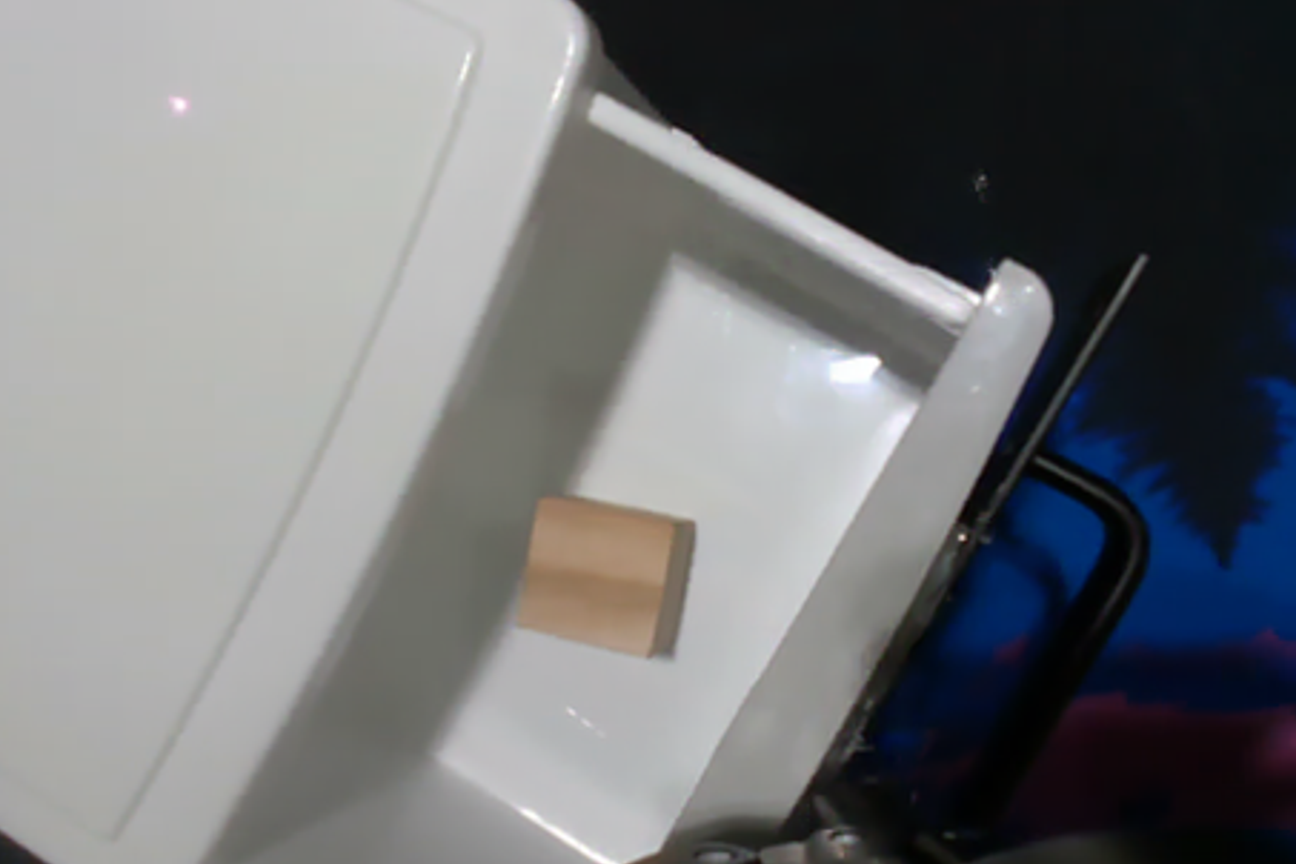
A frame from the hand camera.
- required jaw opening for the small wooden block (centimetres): 3
